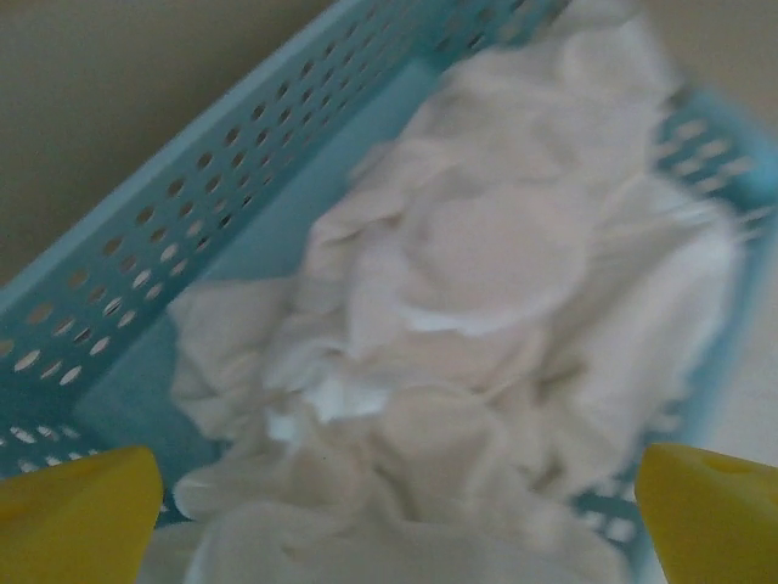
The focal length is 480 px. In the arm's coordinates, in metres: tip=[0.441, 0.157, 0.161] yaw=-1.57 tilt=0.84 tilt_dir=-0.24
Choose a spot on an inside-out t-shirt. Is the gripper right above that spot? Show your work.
Inside-out t-shirt: pixel (486, 280)
Spot straight below the gripper: (344, 471)
Error right in the picture ≈ 0.045 m
Error up in the picture ≈ 0.061 m
Picture right, in the arm's axes = (cos(yaw), sin(yaw)) = (cos(-1.57), sin(-1.57)) = (0.001, -1.000)
Picture up, in the arm's axes = (-sin(yaw), cos(yaw)) = (1.000, 0.001)
Move = error right · picture right + error up · picture up = 0.045 · (0.001, -1.000) + 0.061 · (1.000, 0.001) = (0.061, -0.045) m
Goal = tip + move = (0.441, 0.157) + (0.061, -0.045) = (0.502, 0.112) m
Length of the move = √(0.061² + (-0.045)²) = 0.076 m
Lined up (within 0.02 m)? 0.076 ≥ 0.02, so no
